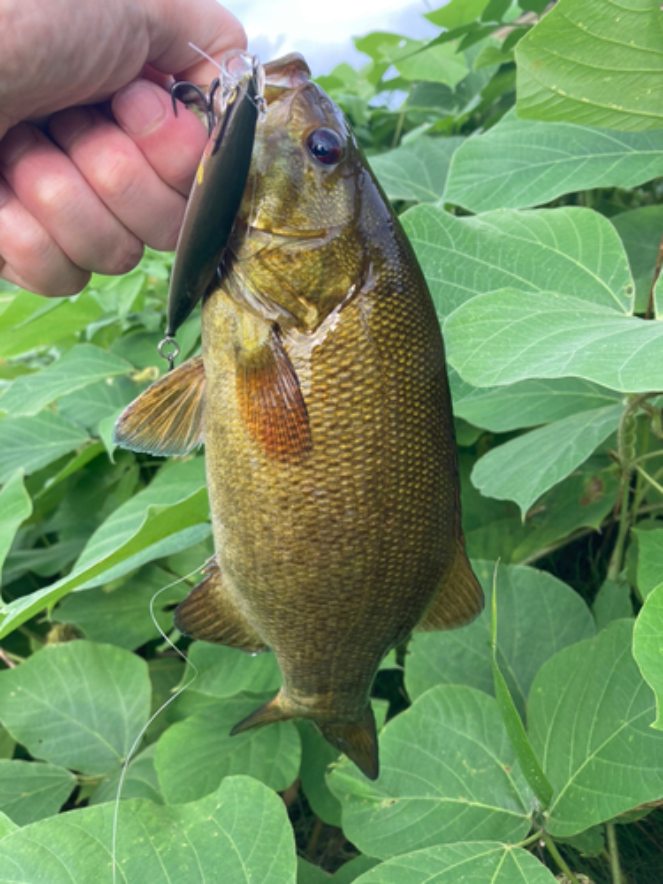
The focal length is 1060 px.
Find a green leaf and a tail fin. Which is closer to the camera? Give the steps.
Green leaf: pixel (520, 255), depth ~ 49.1 cm
Tail fin: pixel (333, 732), depth ~ 44.5 cm
Depths: 44.5 < 49.1
Closer to the camera: tail fin
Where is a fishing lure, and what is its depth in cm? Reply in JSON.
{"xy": [213, 184], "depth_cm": 35.8}
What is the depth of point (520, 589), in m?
0.542
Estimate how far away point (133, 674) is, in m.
0.589
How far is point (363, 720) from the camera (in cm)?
43.7
